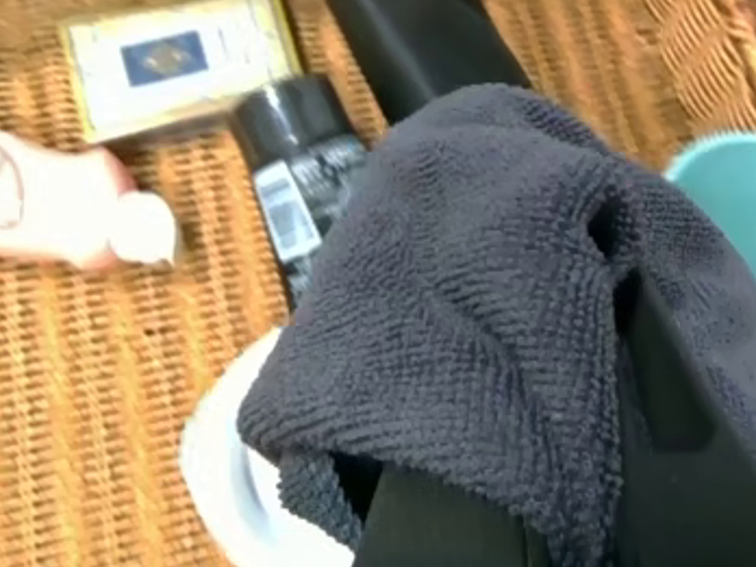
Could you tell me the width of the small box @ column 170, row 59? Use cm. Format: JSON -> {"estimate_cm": 5.7}
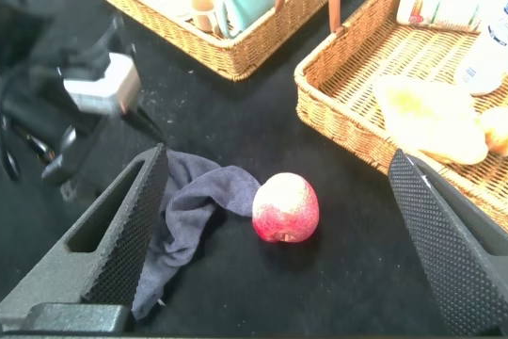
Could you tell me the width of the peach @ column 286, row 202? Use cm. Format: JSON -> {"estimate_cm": 6.5}
